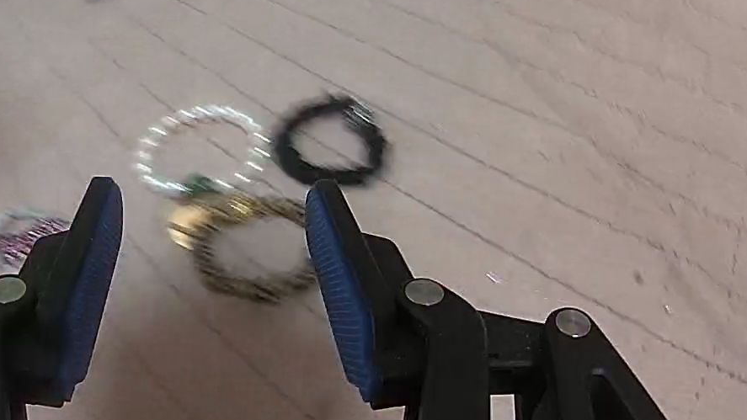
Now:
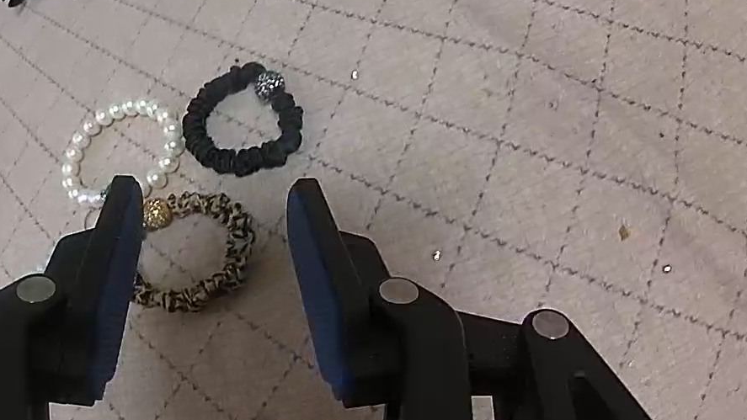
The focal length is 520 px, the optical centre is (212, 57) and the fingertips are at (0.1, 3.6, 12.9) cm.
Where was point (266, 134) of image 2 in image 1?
[352, 159]
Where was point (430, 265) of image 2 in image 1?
[484, 283]
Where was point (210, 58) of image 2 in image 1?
[302, 86]
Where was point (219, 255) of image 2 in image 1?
[297, 254]
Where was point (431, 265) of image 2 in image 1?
[484, 283]
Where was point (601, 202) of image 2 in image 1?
[623, 252]
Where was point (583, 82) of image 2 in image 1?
[618, 161]
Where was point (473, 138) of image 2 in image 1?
[528, 189]
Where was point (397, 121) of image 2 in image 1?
[467, 167]
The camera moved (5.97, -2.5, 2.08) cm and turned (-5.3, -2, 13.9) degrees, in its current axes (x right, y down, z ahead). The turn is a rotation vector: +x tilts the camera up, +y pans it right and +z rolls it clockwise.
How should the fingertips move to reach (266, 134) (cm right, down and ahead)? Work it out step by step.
Match in image 1: (352, 159)
Lens distortion: small
Corrected for the turn = (352, 159) rotated by (5.3, 2, -13.9) degrees = (385, 72)
Parallax in x = 385 - 266 = 119 px
Pixels from centre = 385 - 212 = 173 px
Depth = (focal length · move right - pixels from centre · move ahead) / parallax = (520 · 5.97 - 173 · 2.08) / 119 = (3104.4 - 359.84) / 119 = 2744.56 / 119 = 23.1 cm
Right of the camera = (x - centre x) · depth / focal length = (266 - 212) · 23.1 / 520 = 2.4 cm
Down from the camera = (y - centre y) · depth / focal length = (134 - 57) · 23.1 / 520 = 3.4 cm
Offset = (right, down, depth) - fingertips = (2.4, 3.4, 23.1) - (0.1, 3.6, 12.9) = (2.3, -0.2, 10.2) cm
Between the fingers? no
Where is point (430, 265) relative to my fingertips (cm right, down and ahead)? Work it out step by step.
Match in image 1: (484, 283)
Lens distortion: too large to triangulate
Depth by eye ≈ 15.4 cm
Right of the camera ≈ 7.4 cm
Down from the camera ≈ 7.0 cm
Offset = (right, down, depth) - fingertips = (7.4, 7.0, 15.4) - (0.1, 3.6, 12.9) = (7.3, 3.4, 2.5) cm
Between the fingers? no
